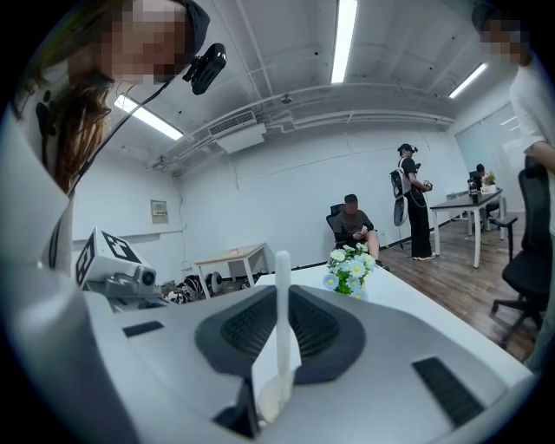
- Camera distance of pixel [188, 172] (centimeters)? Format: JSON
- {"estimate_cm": 296.9}
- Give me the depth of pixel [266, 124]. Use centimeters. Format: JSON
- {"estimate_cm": 209.5}
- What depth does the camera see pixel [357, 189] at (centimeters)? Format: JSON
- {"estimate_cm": 240.0}
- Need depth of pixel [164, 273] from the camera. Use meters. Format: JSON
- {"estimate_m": 2.187}
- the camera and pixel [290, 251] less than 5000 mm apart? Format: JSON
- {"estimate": true}
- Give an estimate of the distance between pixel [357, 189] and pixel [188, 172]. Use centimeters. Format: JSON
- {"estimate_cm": 411.8}
